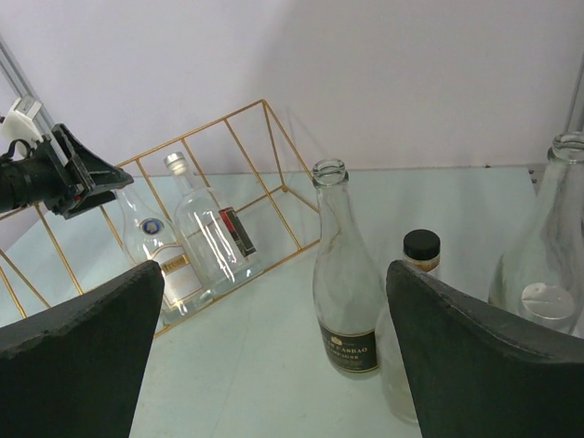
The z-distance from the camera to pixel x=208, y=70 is 83.1 centimetres.
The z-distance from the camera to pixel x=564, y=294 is 29.3 centimetres.
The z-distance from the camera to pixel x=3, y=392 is 6.2 centimetres.
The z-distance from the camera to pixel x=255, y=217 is 82.1 centimetres.
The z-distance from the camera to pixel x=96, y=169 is 52.7 centimetres.
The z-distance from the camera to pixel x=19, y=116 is 45.3 centimetres.
